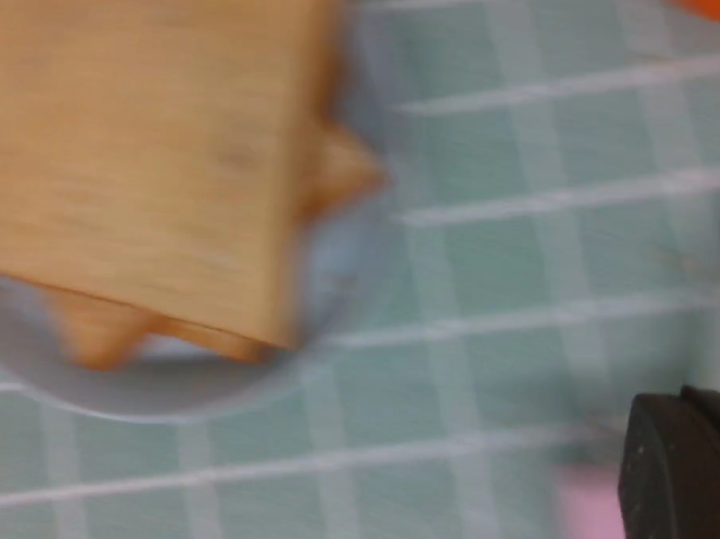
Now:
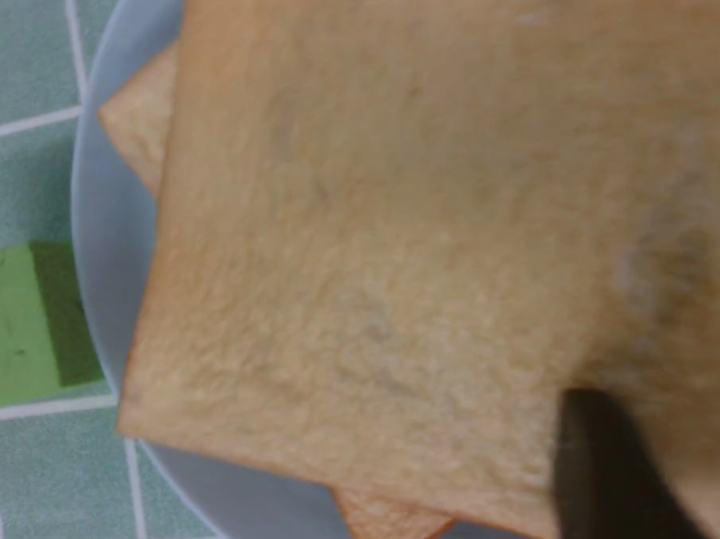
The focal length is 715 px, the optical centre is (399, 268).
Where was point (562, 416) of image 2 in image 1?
on the gripper
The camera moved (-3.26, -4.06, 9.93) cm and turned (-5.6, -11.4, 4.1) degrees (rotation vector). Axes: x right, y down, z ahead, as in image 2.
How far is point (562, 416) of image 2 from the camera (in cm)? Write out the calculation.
Match in image 1: it moves with the camera, so can't triangulate
Depth by eye ≈ 10.6 cm
